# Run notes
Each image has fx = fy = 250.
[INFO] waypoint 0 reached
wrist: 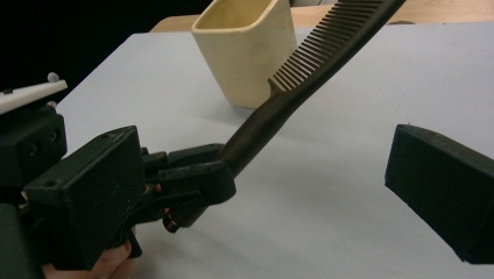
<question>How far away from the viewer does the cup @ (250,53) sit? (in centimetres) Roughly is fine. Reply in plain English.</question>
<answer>I'd say 23 centimeters.</answer>
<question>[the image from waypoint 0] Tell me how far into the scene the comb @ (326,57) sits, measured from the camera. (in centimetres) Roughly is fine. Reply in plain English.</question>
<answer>Looks like 13 centimeters.</answer>
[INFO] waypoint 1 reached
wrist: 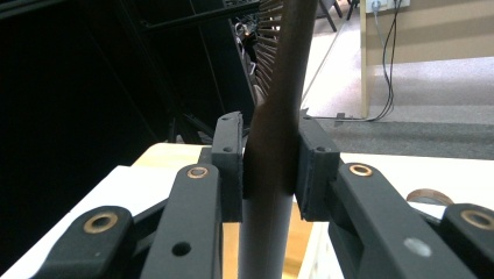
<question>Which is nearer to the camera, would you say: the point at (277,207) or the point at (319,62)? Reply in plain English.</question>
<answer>The point at (277,207) is nearer the lens.</answer>
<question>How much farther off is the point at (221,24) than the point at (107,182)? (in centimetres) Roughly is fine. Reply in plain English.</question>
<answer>Looks like 73 centimeters.</answer>
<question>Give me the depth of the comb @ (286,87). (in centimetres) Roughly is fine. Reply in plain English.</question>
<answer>Approximately 8 centimeters.</answer>
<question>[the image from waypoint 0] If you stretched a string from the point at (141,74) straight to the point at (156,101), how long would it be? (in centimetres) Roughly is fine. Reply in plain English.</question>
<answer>Around 10 centimeters.</answer>
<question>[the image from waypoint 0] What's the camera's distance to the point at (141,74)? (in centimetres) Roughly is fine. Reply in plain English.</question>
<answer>46 centimeters, roughly.</answer>
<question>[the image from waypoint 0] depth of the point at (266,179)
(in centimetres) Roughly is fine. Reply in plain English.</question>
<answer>I'd say 25 centimeters.</answer>
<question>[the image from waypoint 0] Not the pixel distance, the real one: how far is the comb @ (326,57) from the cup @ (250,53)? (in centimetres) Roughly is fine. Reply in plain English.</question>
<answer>Looks like 12 centimeters.</answer>
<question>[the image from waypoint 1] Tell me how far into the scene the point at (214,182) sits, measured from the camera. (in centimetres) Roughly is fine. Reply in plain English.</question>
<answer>It's roughly 7 centimeters from the lens.</answer>
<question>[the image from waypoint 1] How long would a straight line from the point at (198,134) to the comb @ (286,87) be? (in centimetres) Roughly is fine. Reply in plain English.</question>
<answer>They're about 154 centimeters apart.</answer>
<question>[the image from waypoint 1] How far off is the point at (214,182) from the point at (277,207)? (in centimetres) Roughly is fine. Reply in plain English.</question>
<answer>About 3 centimeters.</answer>
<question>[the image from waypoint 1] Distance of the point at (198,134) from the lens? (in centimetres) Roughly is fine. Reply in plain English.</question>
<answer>159 centimeters, roughly.</answer>
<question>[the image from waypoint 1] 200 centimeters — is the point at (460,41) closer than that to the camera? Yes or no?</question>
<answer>Yes.</answer>
